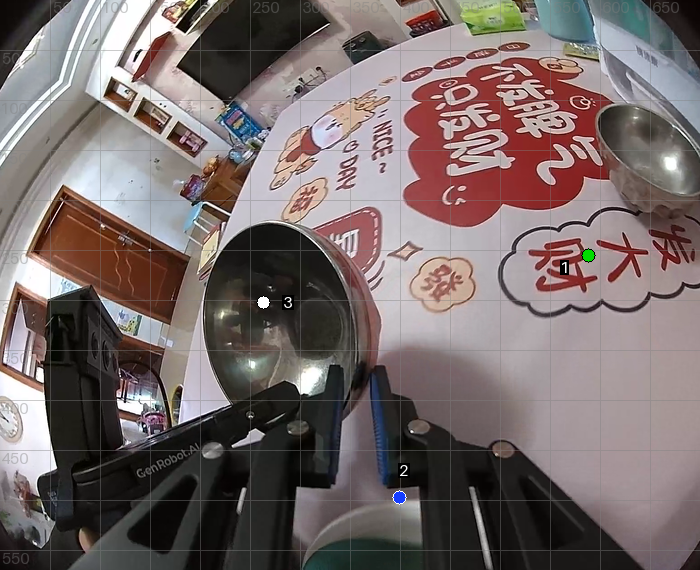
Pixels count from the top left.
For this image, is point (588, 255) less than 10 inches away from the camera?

Yep.

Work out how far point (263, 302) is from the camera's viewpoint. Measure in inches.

I'd say 7.3 inches.

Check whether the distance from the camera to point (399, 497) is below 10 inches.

Yep.

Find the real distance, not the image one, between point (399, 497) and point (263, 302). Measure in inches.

About 7.0 inches apart.

